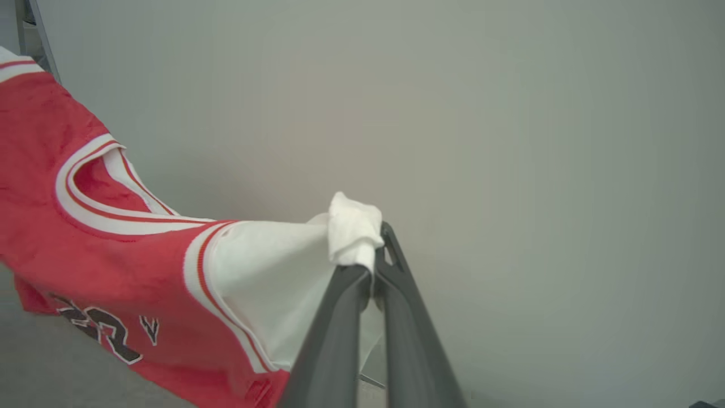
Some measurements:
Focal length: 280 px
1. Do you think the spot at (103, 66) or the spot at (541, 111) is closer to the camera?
spot at (541, 111)
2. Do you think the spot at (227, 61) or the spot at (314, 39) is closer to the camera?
spot at (314, 39)
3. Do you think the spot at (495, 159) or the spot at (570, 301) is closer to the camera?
spot at (495, 159)
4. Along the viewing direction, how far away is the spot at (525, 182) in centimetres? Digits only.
28.2
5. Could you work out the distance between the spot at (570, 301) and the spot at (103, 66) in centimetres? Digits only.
73.2
